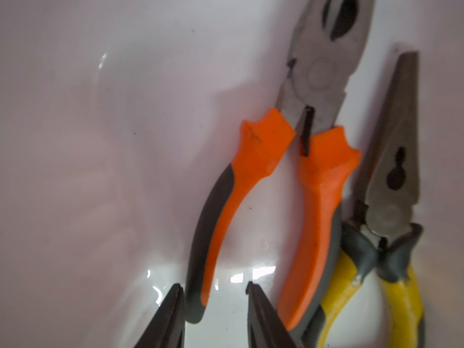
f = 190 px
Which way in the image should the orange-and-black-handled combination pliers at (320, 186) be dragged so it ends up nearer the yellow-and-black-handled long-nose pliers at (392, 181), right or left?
right
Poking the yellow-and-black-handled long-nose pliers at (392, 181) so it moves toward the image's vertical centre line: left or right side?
right
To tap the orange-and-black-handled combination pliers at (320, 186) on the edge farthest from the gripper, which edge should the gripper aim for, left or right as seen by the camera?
right
